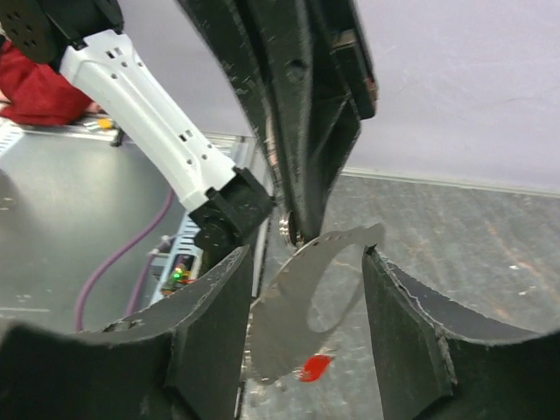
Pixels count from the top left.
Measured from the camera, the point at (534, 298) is 51.1cm away.
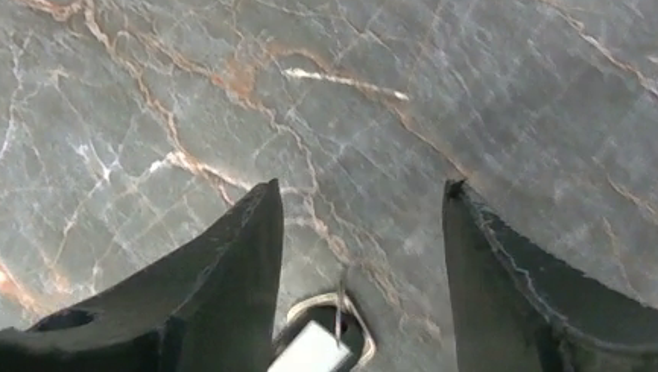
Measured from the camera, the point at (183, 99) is 17.8cm away.
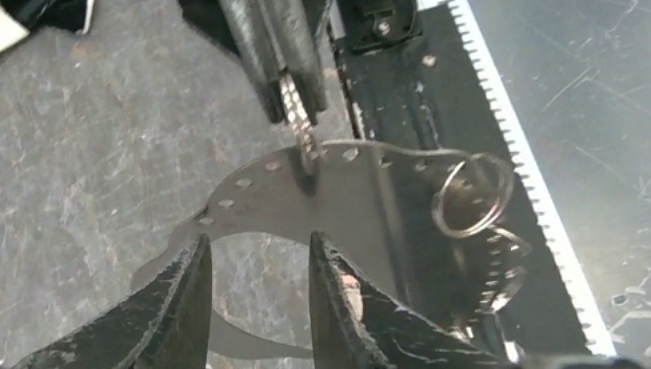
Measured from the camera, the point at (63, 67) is 59.2cm away.
